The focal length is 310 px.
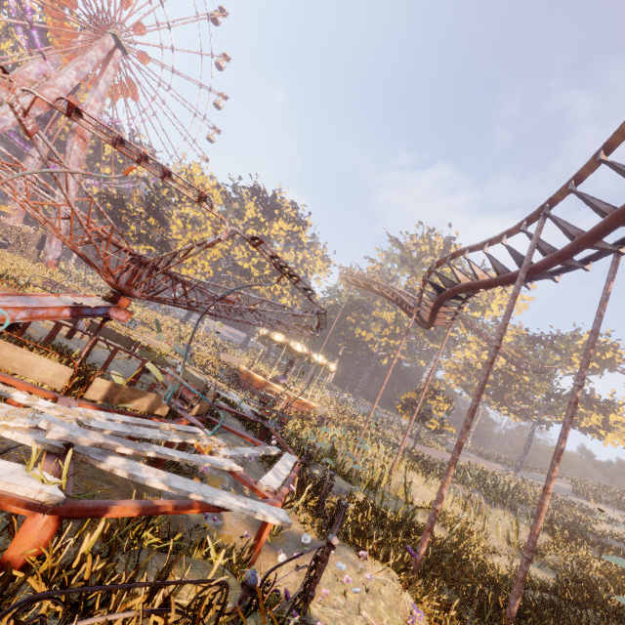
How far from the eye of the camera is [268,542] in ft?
20.0

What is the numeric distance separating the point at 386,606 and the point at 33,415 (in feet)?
20.0

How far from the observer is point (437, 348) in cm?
6347

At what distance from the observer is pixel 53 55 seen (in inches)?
1357

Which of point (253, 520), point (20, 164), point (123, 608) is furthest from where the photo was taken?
point (253, 520)

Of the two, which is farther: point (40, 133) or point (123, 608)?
point (40, 133)

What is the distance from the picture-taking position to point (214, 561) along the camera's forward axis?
12.0ft

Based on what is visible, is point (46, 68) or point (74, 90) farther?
point (74, 90)

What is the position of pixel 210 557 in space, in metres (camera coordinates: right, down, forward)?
(-1.31, 3.13, 4.00)

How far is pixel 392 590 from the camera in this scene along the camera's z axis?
5.61 meters

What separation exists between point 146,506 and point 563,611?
32.1 ft

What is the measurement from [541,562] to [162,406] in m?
16.2

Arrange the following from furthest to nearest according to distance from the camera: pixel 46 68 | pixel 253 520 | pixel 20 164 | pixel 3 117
pixel 46 68, pixel 3 117, pixel 253 520, pixel 20 164

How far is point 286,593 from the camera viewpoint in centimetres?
396

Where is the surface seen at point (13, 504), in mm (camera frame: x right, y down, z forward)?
(-2322, 1488, 2424)

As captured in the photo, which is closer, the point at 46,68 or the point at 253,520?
the point at 253,520

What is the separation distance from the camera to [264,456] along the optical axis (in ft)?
32.9

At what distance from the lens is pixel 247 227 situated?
176 feet

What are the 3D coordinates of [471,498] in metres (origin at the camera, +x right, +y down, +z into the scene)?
(10.13, 11.88, 19.95)

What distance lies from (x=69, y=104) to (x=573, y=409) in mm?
10702

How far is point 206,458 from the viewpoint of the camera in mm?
4898

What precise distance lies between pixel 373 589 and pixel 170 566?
4.56 meters

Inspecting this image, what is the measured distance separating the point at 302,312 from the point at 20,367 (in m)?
4.46
